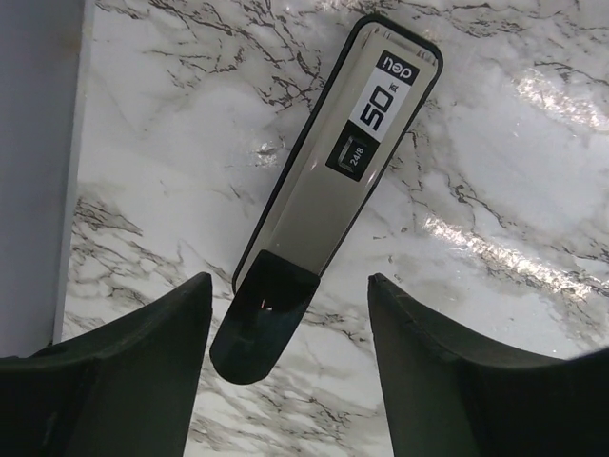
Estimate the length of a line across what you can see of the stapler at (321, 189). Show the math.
Physical size ≈ 15.5 cm
Endpoints: (222, 375), (407, 30)
Apparent size = sqrt((407 - 222)^2 + (375 - 30)^2) = 391 px
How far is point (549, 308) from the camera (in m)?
0.185
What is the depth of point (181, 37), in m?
0.156
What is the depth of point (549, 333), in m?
0.192
